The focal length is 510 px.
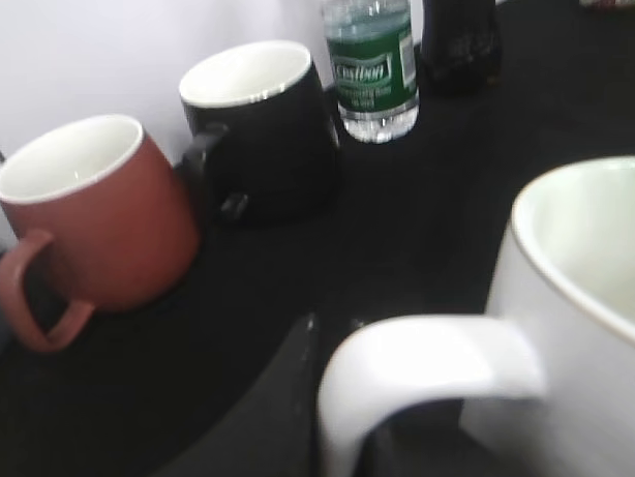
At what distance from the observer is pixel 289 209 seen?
267 mm

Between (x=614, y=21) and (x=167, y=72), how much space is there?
319 millimetres

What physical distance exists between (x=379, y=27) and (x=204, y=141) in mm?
118

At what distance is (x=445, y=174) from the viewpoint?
0.28 m

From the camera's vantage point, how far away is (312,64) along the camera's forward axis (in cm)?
25.5

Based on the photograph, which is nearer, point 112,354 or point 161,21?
point 112,354

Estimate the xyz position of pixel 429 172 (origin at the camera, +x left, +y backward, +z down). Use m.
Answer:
(-0.062, -0.279, -0.037)

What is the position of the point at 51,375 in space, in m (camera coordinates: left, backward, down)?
(0.116, -0.228, 0.059)

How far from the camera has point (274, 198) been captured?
0.26m

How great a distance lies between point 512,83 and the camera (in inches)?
13.05

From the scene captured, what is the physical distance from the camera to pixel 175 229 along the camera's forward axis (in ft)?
0.81

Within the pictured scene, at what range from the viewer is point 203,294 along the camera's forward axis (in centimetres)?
24.4

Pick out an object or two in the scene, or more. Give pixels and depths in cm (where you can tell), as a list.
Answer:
- dark bottle [458,34]: 31.5 cm
- red-brown mug [95,220]: 21.6 cm
- white cup [570,330]
- black mug [265,127]: 24.1 cm
- black table [404,226]: 24.7 cm
- clear water bottle [372,60]

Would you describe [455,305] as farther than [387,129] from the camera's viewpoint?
No

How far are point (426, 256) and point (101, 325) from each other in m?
0.15

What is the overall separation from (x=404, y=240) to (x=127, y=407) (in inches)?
5.41

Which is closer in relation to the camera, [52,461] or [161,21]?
[52,461]

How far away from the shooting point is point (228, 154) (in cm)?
24.3
